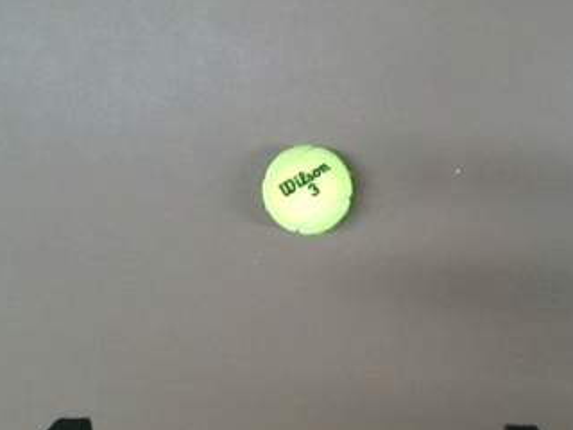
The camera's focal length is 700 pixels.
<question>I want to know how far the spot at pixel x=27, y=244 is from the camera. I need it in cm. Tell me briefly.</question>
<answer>The camera is separated from the spot at pixel x=27, y=244 by 60.0 centimetres.</answer>
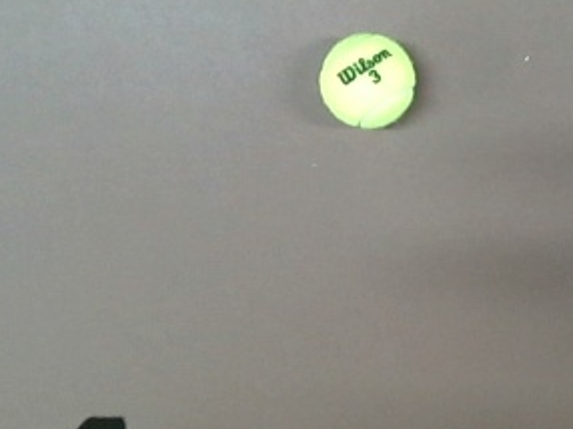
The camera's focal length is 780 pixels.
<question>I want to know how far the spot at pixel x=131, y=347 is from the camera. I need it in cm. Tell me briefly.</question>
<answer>The camera is separated from the spot at pixel x=131, y=347 by 66.0 centimetres.</answer>
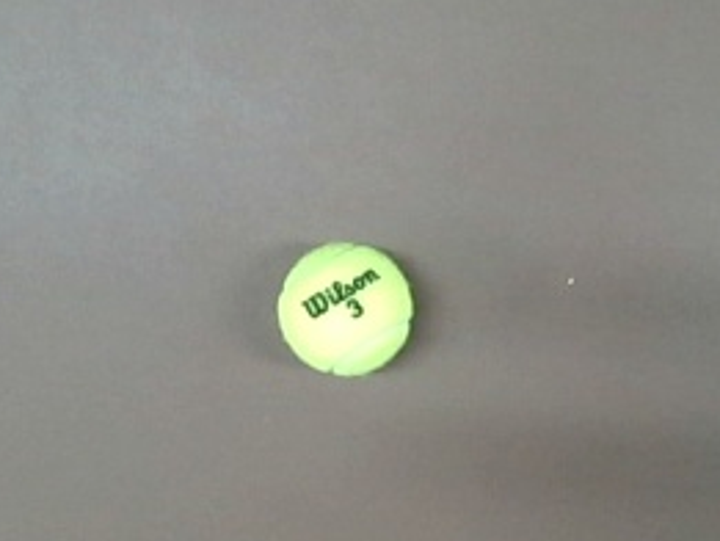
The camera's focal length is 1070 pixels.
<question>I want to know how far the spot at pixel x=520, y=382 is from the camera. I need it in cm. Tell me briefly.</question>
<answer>The camera is separated from the spot at pixel x=520, y=382 by 58.8 centimetres.</answer>
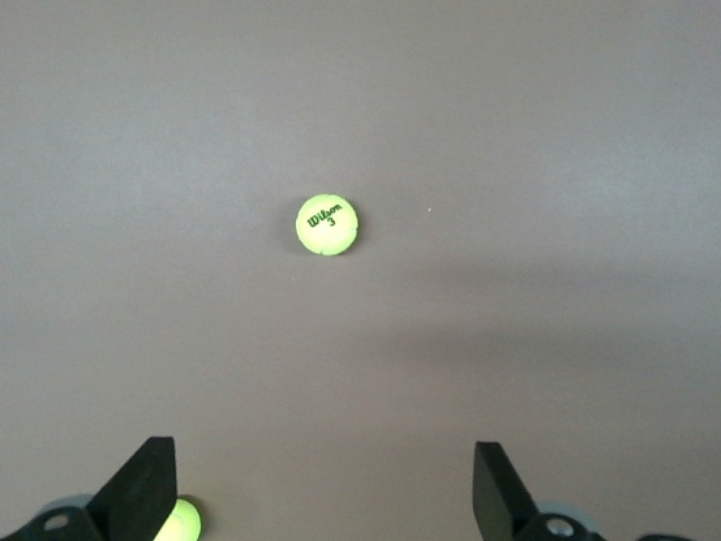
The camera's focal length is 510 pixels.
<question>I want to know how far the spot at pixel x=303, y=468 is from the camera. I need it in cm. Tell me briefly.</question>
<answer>The camera is separated from the spot at pixel x=303, y=468 by 63.9 centimetres.</answer>
